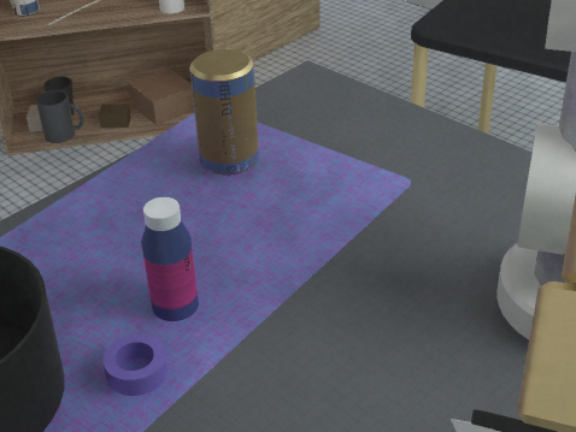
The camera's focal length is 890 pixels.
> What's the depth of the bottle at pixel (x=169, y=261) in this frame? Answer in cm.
74.1cm.
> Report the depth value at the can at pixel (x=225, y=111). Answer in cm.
90.8cm.
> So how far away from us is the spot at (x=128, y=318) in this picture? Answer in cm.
78.7cm.
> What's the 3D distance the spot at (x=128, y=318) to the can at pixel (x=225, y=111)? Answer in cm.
24.6cm.
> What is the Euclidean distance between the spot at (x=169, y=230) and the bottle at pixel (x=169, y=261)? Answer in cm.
2.8cm.
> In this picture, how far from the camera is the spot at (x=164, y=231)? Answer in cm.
73.0cm.
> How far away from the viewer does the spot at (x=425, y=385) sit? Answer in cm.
71.7cm.
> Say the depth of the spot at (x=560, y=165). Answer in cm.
67.5cm.
